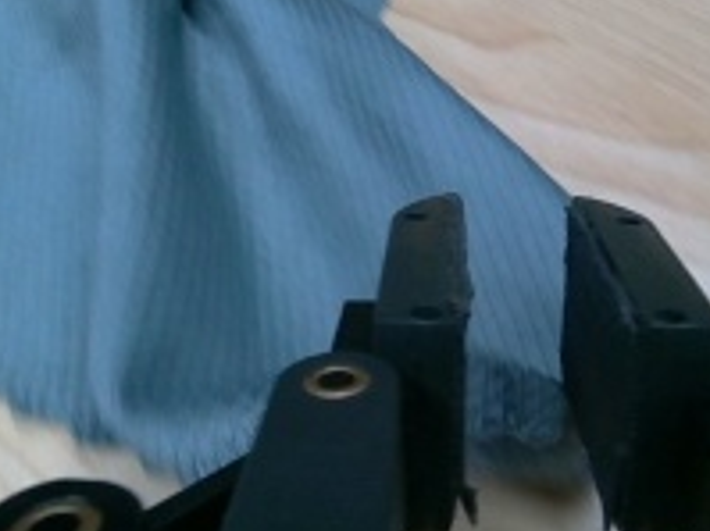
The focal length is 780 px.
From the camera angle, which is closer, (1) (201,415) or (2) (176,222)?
(1) (201,415)

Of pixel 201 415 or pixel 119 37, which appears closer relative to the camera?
pixel 201 415

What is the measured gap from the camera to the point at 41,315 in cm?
14.9

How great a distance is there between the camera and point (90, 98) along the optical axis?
0.18m

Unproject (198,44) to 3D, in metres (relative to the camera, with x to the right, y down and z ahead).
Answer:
(-0.036, -0.051, 0.183)

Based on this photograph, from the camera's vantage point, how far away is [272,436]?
2.55 inches

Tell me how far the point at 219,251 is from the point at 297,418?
0.09 m

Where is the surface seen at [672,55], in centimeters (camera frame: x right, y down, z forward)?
(7.4, -4.9, 17.2)

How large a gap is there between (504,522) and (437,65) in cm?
10.3

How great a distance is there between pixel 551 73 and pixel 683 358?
4.56 inches

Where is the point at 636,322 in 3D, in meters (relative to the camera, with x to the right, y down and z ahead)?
(0.027, 0.006, 0.073)

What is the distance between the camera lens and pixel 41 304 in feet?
0.49

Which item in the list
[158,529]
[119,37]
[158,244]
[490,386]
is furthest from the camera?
[119,37]

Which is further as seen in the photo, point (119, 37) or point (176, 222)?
point (119, 37)

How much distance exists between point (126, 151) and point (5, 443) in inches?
2.23

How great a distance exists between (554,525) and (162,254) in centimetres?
8.2

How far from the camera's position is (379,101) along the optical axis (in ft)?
0.54

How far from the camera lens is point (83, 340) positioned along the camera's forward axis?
0.14 meters

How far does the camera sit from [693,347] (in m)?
0.07

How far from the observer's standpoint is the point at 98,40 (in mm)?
177

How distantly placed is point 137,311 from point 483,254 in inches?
2.36

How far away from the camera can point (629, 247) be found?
0.08 metres

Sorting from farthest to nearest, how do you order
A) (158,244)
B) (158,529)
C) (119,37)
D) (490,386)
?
(119,37) > (158,244) > (490,386) > (158,529)
